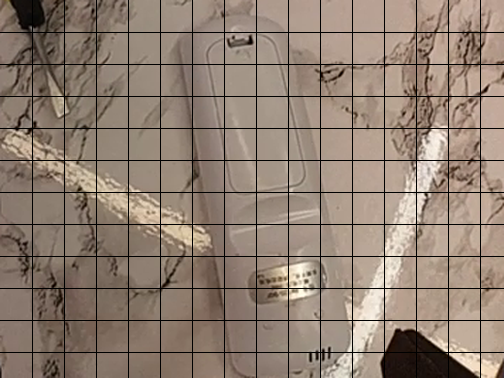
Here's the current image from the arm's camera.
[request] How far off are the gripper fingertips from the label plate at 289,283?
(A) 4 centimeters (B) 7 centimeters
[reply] B
